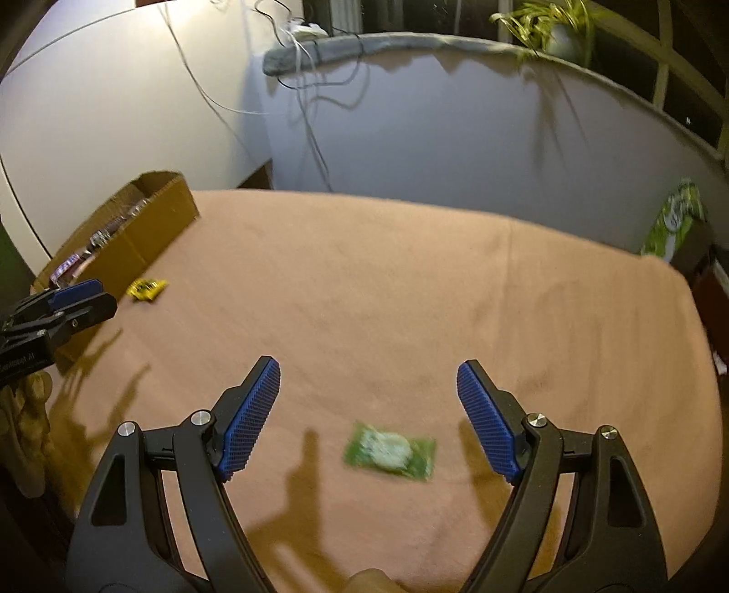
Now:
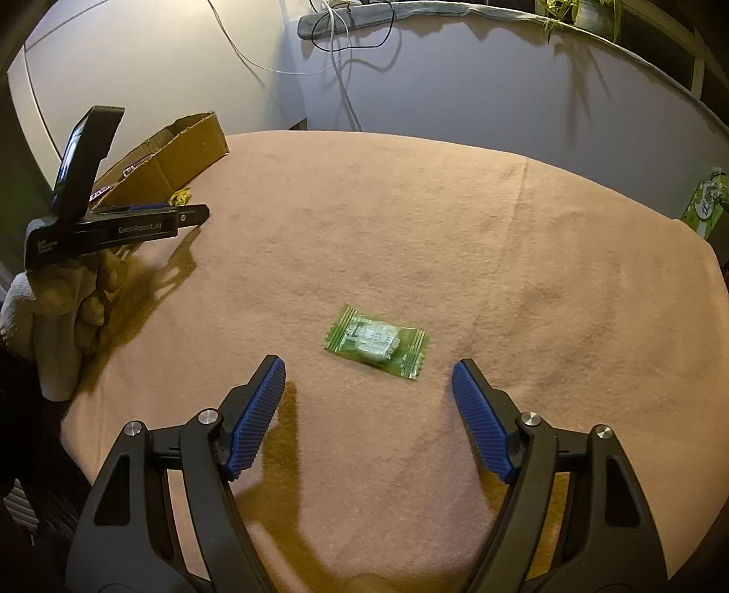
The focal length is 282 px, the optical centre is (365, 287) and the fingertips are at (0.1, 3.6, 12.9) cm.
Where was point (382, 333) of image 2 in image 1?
[394, 444]
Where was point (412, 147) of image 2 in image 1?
[398, 217]
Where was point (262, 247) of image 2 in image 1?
[257, 351]
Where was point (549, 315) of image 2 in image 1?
[541, 405]
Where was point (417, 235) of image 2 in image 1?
[413, 333]
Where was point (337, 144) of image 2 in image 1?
[319, 212]
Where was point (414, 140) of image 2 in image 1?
[398, 206]
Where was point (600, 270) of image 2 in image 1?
[586, 344]
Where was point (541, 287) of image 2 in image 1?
[533, 379]
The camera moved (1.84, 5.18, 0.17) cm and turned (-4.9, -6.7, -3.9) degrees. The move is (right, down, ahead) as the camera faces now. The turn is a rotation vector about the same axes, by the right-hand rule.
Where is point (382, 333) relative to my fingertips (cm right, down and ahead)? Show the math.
In image 1: (394, 444)
Lens distortion: too large to triangulate
Depth by eye ≈ 13.6 cm
Right of the camera = (x − centre x) × depth ÷ focal length = (382 − 365) × 13.6 ÷ 282 = 0.8 cm
Down from the camera = (y − centre y) × depth ÷ focal length = (333 − 287) × 13.6 ÷ 282 = 2.2 cm
From the fingertips = (right, down, depth) − fingertips = (0.8, 2.2, 13.6) − (0.1, 3.6, 12.9) = (0.7, -1.4, 0.7) cm
Between the fingers? maybe
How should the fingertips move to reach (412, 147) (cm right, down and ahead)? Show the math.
In image 1: (398, 217)
Lens distortion: too large to triangulate
Depth by eye ≈ 25.1 cm
Right of the camera ≈ 4.6 cm
Down from the camera ≈ -13.8 cm
From the fingertips = (right, down, depth) − fingertips = (4.6, -13.8, 25.1) − (0.1, 3.6, 12.9) = (4.5, -17.4, 12.2) cm
Between the fingers? no
